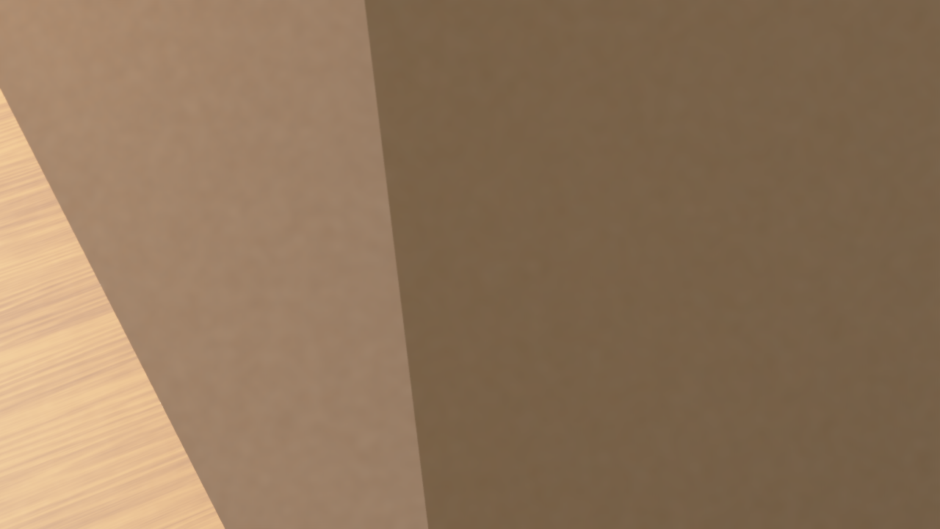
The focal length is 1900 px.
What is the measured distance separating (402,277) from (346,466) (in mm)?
54

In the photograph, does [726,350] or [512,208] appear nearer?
[512,208]

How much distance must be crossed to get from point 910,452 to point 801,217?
4.3cm

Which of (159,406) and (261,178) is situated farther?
(159,406)

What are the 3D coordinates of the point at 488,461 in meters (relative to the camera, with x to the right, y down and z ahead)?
(0.002, 0.021, 0.206)

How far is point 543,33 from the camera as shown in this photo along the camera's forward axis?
0.182 metres

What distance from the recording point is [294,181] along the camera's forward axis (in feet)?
0.720

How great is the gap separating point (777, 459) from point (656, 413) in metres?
0.020

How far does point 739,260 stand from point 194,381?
152 millimetres

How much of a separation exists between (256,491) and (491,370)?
116 mm

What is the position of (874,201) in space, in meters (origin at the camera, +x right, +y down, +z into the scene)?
(0.045, -0.007, 0.211)

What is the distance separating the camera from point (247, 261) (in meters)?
0.259

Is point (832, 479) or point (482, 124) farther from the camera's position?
point (832, 479)

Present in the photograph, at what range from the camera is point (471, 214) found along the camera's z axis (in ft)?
0.620

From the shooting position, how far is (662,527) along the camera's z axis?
0.222m

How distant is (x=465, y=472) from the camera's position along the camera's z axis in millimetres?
205

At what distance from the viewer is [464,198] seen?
0.188 m

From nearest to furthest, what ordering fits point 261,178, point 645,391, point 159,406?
point 645,391
point 261,178
point 159,406

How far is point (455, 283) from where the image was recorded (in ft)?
0.631

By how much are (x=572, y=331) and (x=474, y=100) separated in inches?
1.25

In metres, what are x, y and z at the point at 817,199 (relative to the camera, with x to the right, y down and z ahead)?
(0.038, -0.007, 0.207)

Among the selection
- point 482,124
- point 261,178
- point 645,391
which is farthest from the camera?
point 261,178

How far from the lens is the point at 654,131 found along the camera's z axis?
0.634 ft
